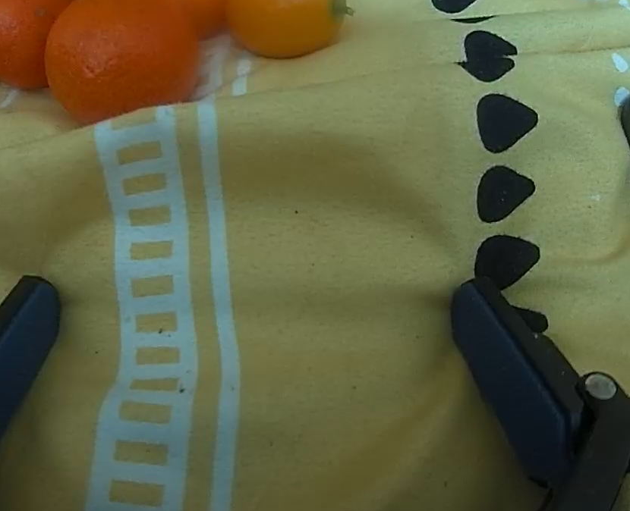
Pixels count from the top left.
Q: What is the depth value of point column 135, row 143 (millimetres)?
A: roughly 91 mm
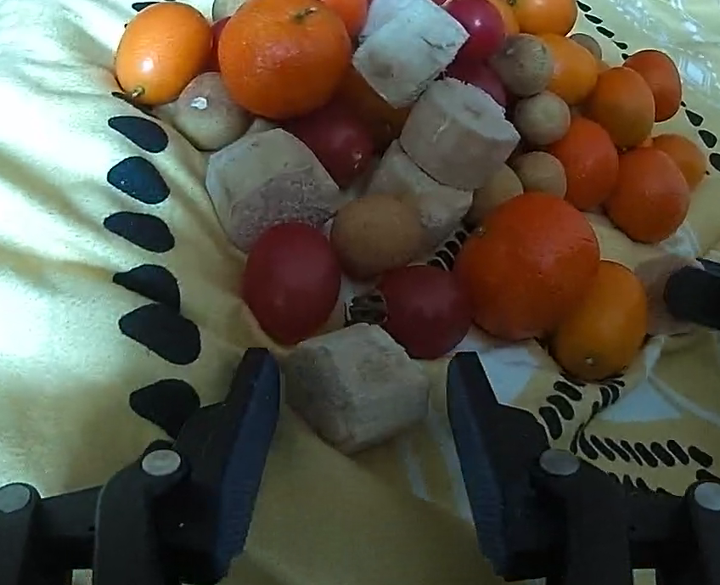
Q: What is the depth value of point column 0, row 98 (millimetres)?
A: roughly 125 mm
